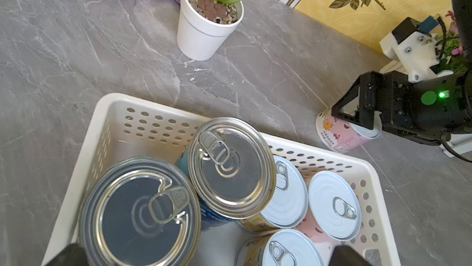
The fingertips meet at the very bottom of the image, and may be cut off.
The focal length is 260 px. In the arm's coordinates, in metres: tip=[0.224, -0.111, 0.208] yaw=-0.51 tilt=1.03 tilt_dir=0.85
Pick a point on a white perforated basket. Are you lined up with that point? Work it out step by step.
White perforated basket: at (153, 125)
Where the gripper would land if lowered straight down: (156, 265)
Error right in the image ≈ -0.004 m
Error up in the image ≈ 0.128 m
Image right, in the arm's axes = (cos(yaw), sin(yaw)) = (cos(-0.51), sin(-0.51)) = (0.873, -0.488)
Image up, in the arm's axes = (-sin(yaw), cos(yaw)) = (0.488, 0.873)
Move = error right × image right + error up × image up = -0.004 × (0.873, -0.488) + 0.128 × (0.488, 0.873) = (0.059, 0.114) m
Target = tip + move = (0.224, -0.111) + (0.059, 0.114) = (0.283, 0.003) m
Length of the move = √(0.059² + 0.114²) = 0.128 m
Lined up (within 0.02 m)? 0.128 ≥ 0.02, so no
